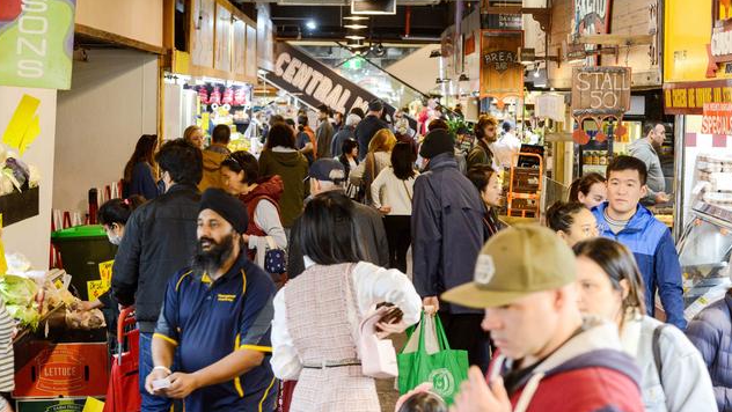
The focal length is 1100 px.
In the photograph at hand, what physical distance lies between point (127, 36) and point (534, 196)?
7069 mm

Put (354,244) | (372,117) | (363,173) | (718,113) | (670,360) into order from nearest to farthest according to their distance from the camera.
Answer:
(670,360) < (354,244) < (718,113) < (363,173) < (372,117)

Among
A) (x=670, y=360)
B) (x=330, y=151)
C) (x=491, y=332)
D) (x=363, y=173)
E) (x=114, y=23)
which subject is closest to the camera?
(x=491, y=332)

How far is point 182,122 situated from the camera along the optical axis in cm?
1424

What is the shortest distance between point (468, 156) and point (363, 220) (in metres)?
5.36

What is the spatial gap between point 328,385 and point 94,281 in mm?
4441

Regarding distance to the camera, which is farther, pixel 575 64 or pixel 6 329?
pixel 575 64

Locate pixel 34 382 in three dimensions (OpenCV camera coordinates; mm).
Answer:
(-1806, 961, 5993)

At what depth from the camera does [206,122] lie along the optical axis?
18.4m

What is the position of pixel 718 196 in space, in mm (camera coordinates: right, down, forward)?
(2237, -62, 6991)

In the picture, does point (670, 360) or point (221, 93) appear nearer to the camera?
point (670, 360)

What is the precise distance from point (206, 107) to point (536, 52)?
6.98 m

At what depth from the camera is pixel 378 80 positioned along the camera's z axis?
123ft

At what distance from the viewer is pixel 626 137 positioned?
11769 millimetres

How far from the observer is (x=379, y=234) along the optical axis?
23.2ft

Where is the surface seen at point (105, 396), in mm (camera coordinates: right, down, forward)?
(-1451, 1063, 6146)

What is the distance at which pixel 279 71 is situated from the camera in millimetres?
30908

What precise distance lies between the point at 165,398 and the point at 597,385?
125 inches

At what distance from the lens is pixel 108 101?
1237 centimetres

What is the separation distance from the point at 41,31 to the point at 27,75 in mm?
259

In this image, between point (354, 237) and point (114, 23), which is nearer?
point (354, 237)

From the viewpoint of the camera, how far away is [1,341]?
16.1ft

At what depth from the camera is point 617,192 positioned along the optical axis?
18.6ft
